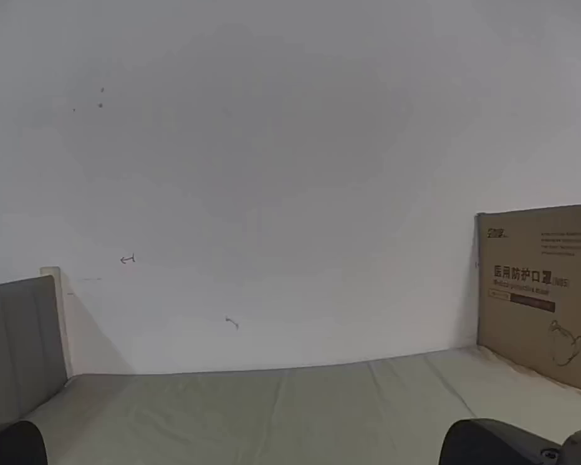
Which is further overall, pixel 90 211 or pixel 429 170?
pixel 429 170

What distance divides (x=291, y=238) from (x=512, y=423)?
82.2 cm

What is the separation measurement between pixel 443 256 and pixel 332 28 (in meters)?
0.912

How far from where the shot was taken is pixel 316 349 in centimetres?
114.2

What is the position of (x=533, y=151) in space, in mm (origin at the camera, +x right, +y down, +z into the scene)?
(1025, -348, 1264)

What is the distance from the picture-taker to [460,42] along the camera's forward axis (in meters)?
1.230

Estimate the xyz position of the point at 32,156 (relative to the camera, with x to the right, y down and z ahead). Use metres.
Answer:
(-0.908, -0.291, 1.023)

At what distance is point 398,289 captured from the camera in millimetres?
1189

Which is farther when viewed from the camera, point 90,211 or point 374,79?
point 374,79

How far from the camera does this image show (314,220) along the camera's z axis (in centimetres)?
115.1

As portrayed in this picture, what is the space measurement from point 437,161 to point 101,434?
4.353 feet

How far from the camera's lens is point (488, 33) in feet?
4.084

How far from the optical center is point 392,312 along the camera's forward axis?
118.3 centimetres

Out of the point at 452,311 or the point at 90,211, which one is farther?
the point at 452,311

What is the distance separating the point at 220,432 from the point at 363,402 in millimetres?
368

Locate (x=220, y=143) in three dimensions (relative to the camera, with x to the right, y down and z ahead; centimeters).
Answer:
(-22.2, -29.2, 111.7)

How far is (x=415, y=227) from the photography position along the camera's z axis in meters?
1.202

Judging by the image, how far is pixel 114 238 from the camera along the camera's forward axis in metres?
1.062

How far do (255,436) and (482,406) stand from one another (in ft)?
1.816

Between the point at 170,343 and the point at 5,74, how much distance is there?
4.089ft

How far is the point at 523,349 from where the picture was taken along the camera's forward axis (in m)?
0.975
